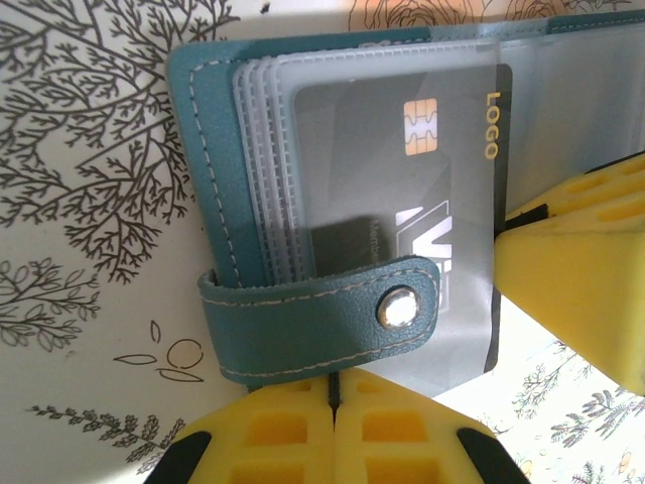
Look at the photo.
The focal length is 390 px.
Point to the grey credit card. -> x=402, y=202
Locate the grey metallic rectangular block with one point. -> Can't see any grey metallic rectangular block.
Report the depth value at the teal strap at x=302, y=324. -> 74 millimetres.
